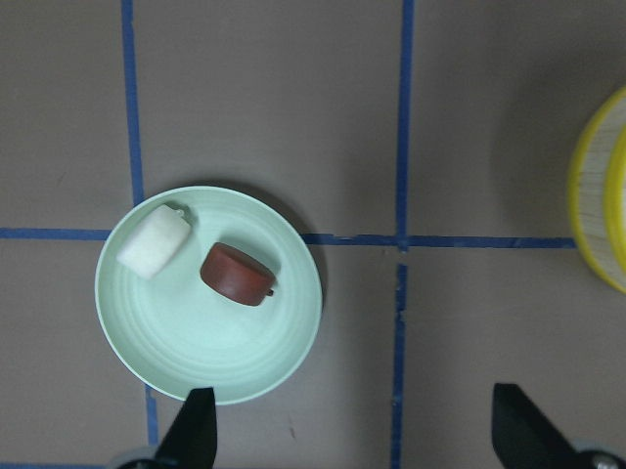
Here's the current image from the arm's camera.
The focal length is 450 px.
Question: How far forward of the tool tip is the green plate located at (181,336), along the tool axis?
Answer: 26.6 cm

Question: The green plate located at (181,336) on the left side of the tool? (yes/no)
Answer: yes

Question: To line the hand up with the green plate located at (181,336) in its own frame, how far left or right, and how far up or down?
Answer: 14.3 cm left / 6.9 cm down

